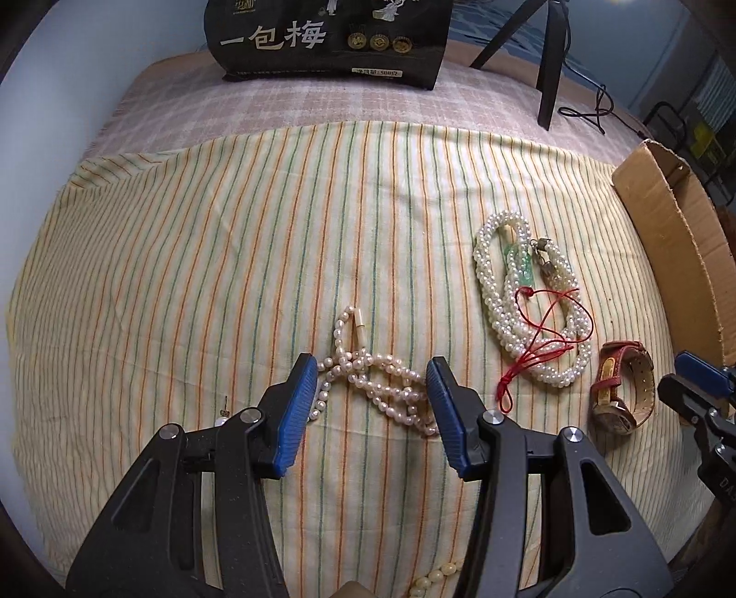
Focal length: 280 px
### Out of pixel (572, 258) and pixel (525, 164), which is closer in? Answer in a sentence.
Measured from the camera, the closer of pixel (572, 258) and pixel (525, 164) is pixel (572, 258).

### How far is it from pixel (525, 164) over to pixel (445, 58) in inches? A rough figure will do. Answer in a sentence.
Between pixel (525, 164) and pixel (445, 58), the distance is 8 in.

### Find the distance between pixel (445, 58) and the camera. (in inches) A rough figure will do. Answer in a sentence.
By my estimate, pixel (445, 58) is 10 in from the camera.

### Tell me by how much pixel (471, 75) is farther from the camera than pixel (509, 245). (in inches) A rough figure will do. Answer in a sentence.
With pixel (509, 245) set to zero depth, pixel (471, 75) sits at 4 in.

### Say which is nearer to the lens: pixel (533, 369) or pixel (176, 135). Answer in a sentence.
In the comparison between pixel (533, 369) and pixel (176, 135), the closer to the camera is pixel (533, 369).

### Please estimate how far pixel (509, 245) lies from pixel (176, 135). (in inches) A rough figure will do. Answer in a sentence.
Pixel (176, 135) lies at a distance from pixel (509, 245) of about 11 in.

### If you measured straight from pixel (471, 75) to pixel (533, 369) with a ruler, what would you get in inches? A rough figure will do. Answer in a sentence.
The direct distance between pixel (471, 75) and pixel (533, 369) works out to 12 in.

